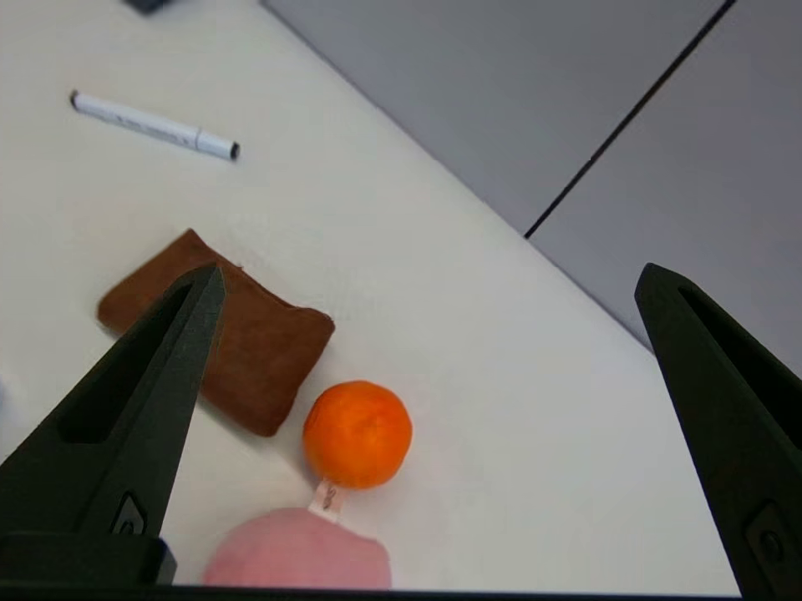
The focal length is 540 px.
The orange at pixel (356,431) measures 7 centimeters across.
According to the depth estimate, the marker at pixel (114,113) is 50 centimeters from the camera.
